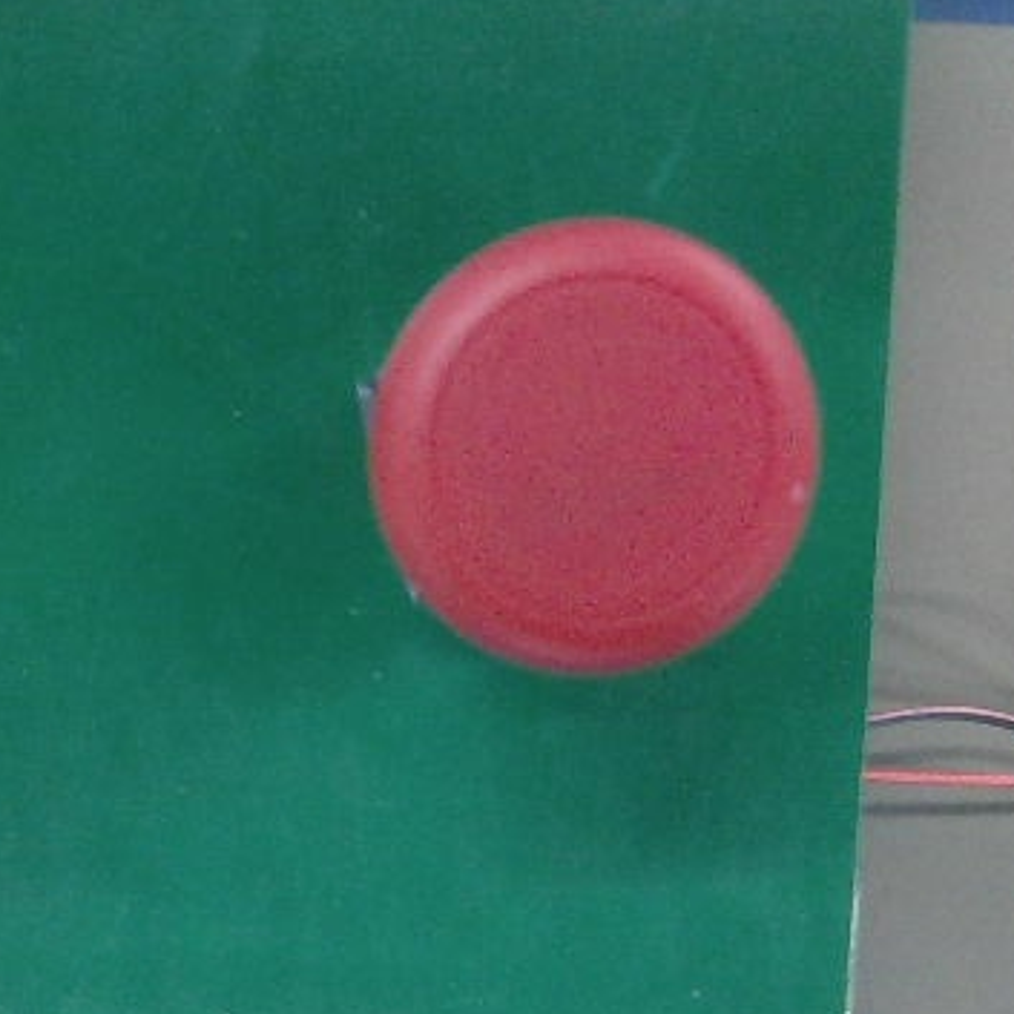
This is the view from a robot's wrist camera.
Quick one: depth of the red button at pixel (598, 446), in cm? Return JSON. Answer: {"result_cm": 15.8}
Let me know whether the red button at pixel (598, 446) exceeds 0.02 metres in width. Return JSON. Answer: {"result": true}
